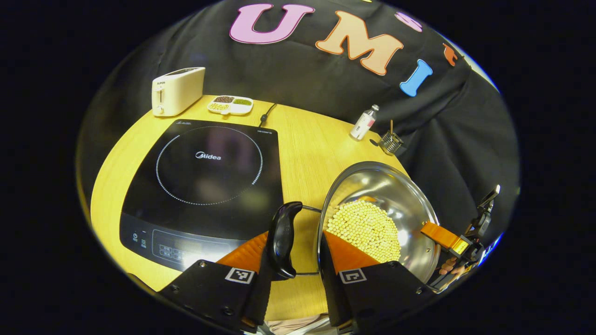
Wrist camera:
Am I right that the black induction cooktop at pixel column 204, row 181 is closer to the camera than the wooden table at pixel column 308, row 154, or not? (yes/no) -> Yes
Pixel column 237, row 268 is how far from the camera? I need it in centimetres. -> 6.3cm
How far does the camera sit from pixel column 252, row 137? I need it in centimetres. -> 31.2cm
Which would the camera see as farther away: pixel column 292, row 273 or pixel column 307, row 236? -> Pixel column 307, row 236
